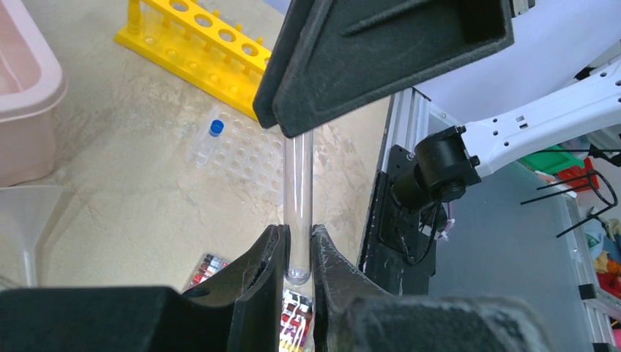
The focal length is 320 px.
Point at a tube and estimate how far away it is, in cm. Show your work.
Position in the image: (298, 146)
Edges: (283, 207), (311, 207)
Size in pixels = 311 - 283 = 28 px
Actual size ≈ 1.2 cm
Distance from the camera = focal length · actual size / size in pixels = 320 · 1.2 / 28 = 13.7 cm
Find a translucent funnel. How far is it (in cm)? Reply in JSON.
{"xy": [28, 202], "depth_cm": 29.4}
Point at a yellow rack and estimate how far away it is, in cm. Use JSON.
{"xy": [173, 32], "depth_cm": 44.7}
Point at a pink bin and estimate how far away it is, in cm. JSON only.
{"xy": [31, 137], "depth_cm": 23.6}
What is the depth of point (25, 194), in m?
0.30
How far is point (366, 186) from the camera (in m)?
0.51
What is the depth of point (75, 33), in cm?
39.3
